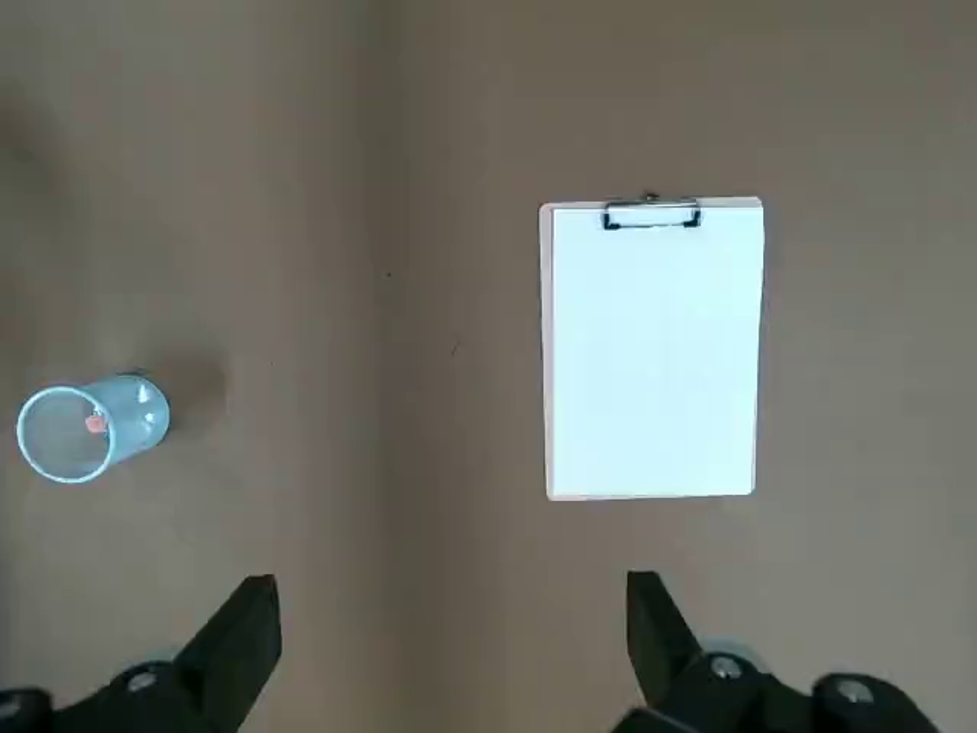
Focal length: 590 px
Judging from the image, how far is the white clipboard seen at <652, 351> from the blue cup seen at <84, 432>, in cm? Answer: ~57.6 centimetres
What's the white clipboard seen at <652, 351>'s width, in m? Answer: ~0.223 metres
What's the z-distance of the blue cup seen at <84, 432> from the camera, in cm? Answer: ~58.2 centimetres
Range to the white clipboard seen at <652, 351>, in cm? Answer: ~60.9 centimetres
